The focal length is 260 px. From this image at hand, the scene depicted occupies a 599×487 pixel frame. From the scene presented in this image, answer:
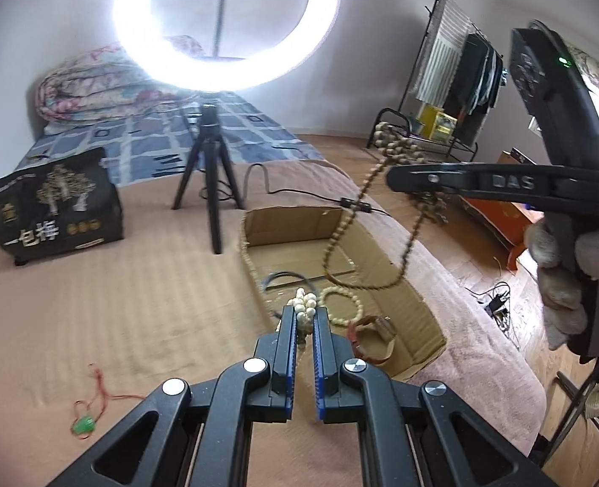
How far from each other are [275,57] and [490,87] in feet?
7.94

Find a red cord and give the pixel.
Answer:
[84,425]

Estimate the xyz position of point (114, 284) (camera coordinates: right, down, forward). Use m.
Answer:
(-0.242, 0.052, 0.276)

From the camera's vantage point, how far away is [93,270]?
28.0 cm

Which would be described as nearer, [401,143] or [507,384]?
[401,143]

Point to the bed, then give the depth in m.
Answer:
(132, 302), 0.267 m

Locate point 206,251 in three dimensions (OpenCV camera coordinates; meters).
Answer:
(-0.134, 0.011, 0.360)

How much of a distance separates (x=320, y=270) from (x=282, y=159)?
0.36 metres

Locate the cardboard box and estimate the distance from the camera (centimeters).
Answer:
(411,302), 29.8 centimeters

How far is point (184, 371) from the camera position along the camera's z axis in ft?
0.74

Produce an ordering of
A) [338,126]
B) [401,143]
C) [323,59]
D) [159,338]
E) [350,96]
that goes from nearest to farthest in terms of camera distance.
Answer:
[401,143] < [159,338] < [323,59] < [350,96] < [338,126]

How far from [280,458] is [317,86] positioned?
196.5 cm

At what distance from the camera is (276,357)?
0.08 meters

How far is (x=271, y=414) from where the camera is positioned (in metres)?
0.06

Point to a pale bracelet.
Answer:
[343,306]

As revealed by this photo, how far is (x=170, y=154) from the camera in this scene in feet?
1.94

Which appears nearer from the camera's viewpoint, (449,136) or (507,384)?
(507,384)

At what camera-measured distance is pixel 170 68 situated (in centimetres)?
21.9

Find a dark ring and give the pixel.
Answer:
(286, 277)

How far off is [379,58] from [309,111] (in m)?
0.77

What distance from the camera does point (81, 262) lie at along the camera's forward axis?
0.924 ft

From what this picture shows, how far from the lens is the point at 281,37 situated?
0.797 ft
